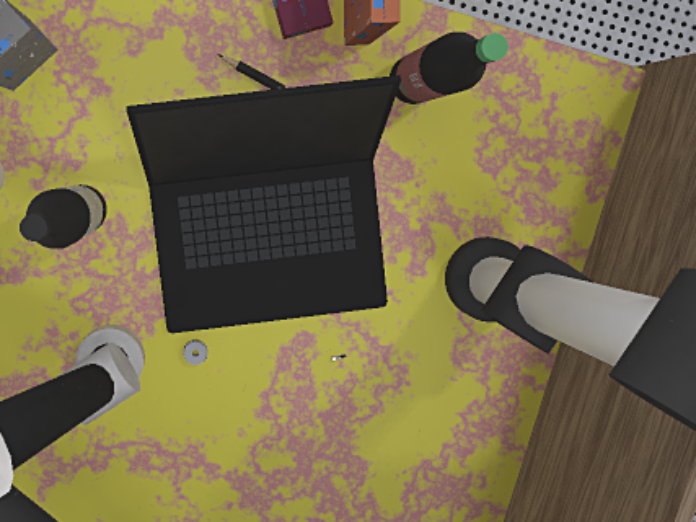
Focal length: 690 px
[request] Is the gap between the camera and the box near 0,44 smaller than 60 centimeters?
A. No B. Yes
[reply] A. No
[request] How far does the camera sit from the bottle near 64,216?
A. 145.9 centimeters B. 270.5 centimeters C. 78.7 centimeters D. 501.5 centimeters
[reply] C. 78.7 centimeters
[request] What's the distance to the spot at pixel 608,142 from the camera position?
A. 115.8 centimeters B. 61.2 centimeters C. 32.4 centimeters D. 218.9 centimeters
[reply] A. 115.8 centimeters
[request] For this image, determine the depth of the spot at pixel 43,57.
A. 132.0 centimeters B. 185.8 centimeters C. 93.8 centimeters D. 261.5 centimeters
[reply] C. 93.8 centimeters
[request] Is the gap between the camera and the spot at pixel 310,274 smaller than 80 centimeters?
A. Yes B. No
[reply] B. No
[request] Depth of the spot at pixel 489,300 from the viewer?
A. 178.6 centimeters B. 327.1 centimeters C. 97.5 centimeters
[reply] C. 97.5 centimeters
